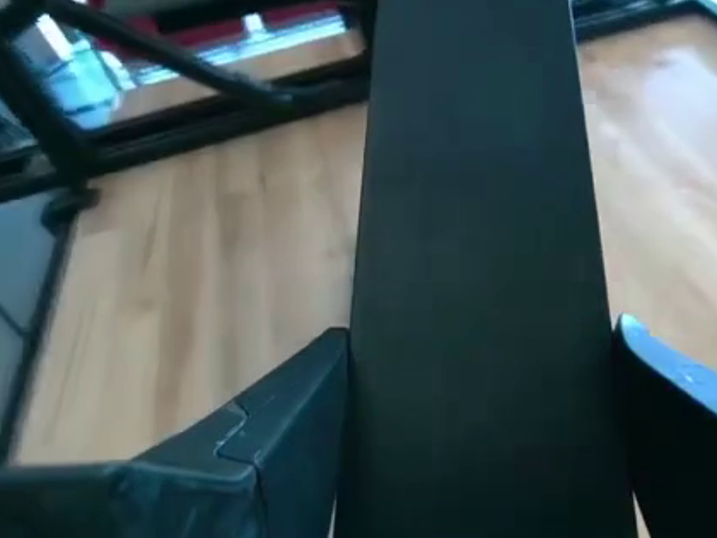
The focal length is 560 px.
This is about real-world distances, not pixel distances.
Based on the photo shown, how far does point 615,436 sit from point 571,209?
4.2 centimetres

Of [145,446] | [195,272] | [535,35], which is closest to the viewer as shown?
[535,35]

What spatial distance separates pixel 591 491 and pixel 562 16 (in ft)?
0.334

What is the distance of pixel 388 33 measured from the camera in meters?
0.126

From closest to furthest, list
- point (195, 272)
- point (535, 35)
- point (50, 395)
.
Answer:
point (535, 35) < point (50, 395) < point (195, 272)

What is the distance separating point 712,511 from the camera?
65 millimetres

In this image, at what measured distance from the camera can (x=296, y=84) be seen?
66.5 cm

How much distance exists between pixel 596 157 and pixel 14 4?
0.536 m

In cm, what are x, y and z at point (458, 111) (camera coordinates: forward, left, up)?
(11.3, -2.1, 3.3)

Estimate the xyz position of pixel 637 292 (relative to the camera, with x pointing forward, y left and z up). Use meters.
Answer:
(0.379, -0.203, -0.018)

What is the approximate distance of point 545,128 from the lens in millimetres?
109

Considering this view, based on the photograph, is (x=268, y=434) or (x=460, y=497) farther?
(x=460, y=497)

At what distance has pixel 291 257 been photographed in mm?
493

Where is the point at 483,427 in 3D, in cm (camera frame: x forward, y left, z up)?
(8.8, -2.0, -2.6)

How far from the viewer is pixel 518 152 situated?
0.351 feet

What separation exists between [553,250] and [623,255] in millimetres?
348

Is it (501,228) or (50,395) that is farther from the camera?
(50,395)

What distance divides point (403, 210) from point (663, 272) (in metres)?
0.354

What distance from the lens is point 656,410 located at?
0.078 m

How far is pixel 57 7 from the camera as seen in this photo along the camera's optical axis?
0.539 m

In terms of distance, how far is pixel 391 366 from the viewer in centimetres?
9.5

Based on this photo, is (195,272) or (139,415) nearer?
(139,415)
